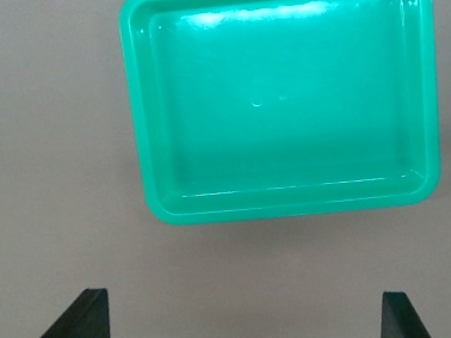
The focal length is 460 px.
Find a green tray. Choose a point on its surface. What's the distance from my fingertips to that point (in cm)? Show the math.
Where the fingertips would meet: pixel (246, 300), depth ~ 16.4 cm
Green tray: pixel (284, 87), depth ~ 52.7 cm
Ahead = object depth - fingertip depth = 52.7 - 16.4 = 36.3 cm
Right of the fingertips ~ 2.0 cm
Down from the fingertips ~ -10.5 cm
Straight-line distance = sqrt(ahead**2 + right**2 + down**2) = sqrt(36.3**2 + 2.0**2 + (-10.5)**2) = 37.8 cm
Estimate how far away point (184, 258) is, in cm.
57.0
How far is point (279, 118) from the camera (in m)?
0.534
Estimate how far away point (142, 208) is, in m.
0.559
